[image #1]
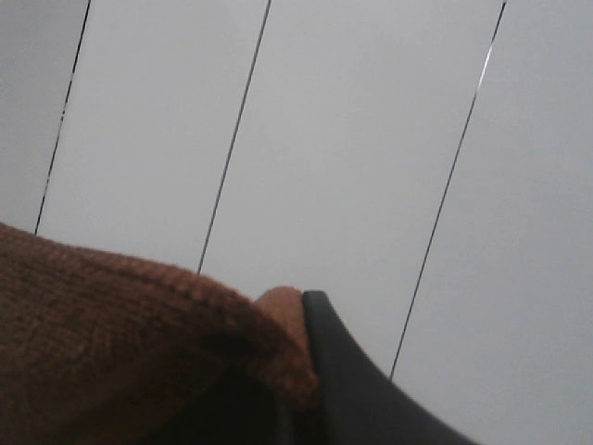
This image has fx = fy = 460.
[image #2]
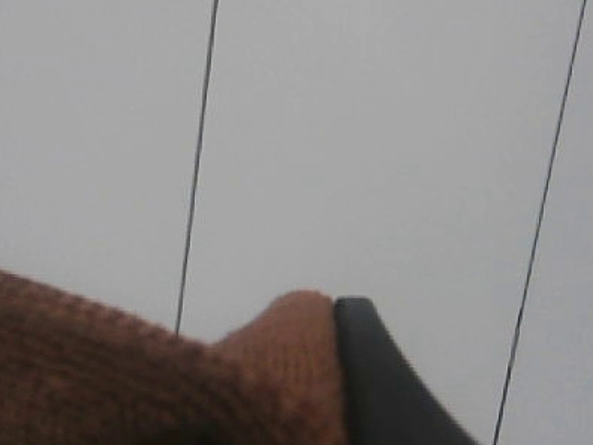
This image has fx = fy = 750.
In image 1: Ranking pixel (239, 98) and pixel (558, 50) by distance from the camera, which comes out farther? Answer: pixel (239, 98)
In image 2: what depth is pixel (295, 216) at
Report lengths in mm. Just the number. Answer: 789
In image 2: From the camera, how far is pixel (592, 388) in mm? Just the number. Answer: 777
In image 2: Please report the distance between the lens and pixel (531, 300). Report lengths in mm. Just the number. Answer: 761
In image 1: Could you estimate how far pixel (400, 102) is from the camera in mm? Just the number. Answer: 747
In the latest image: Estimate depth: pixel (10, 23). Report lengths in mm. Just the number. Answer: 801
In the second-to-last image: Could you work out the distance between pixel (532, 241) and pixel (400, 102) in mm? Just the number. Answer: 296
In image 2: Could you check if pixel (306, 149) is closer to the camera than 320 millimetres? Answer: no
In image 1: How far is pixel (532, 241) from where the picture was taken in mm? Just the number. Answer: 720
